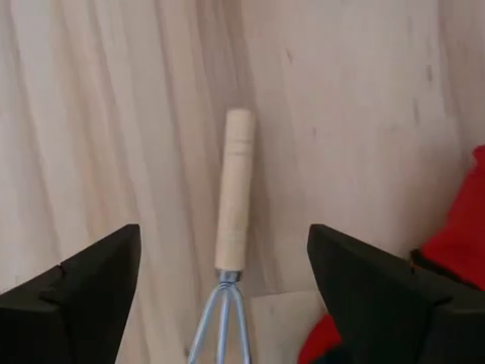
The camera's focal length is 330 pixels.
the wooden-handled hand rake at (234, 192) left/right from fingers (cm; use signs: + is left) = -1.2
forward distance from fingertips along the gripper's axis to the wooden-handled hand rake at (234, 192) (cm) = 8.6
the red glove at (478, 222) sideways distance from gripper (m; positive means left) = -0.124
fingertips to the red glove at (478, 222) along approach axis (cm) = 4.3
